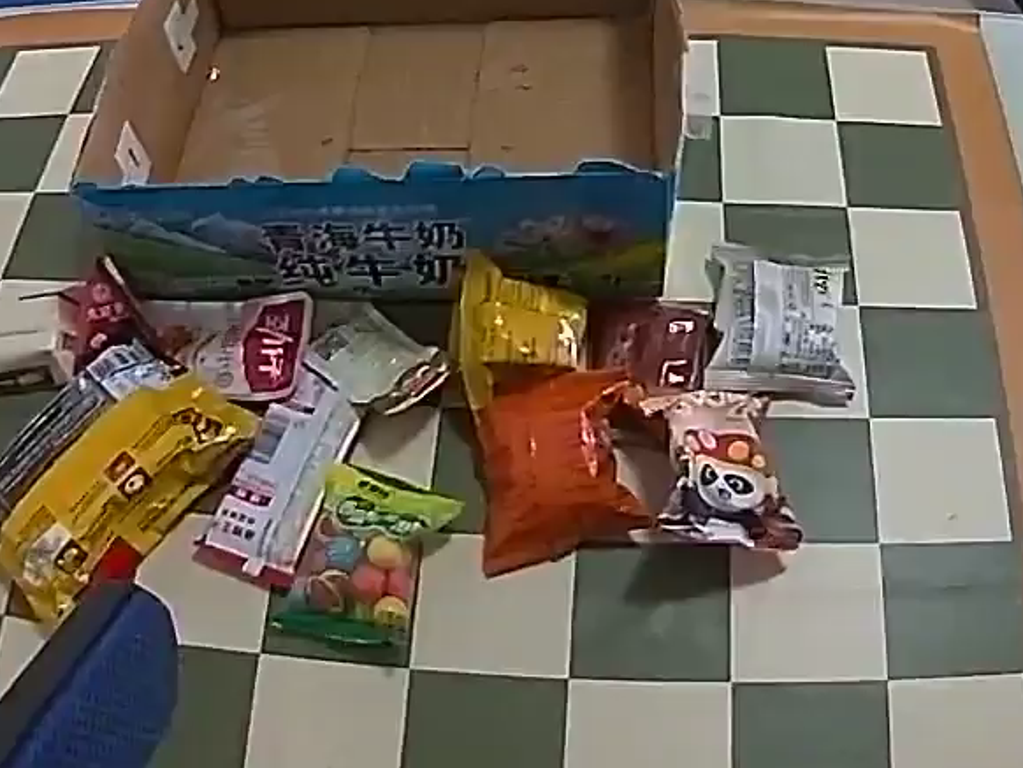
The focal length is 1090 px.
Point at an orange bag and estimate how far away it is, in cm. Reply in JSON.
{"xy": [542, 431], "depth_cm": 53.8}
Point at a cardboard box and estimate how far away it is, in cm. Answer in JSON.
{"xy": [355, 90], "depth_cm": 69.1}
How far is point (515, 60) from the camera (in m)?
0.71
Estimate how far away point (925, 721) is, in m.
0.49
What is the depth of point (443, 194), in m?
0.54
